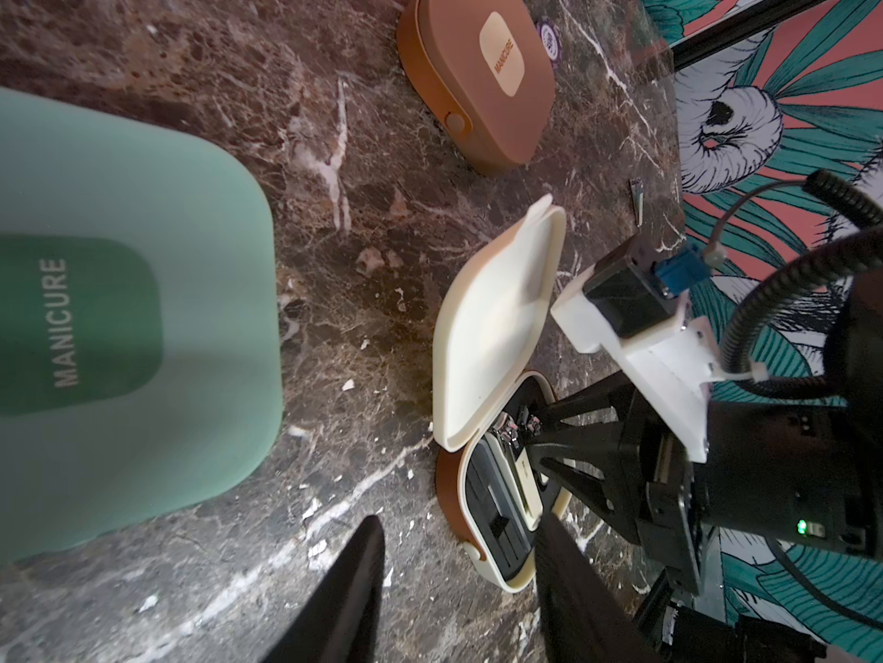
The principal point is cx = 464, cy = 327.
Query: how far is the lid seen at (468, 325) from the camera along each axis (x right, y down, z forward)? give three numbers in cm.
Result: (0.4, 0.1, 14.4)
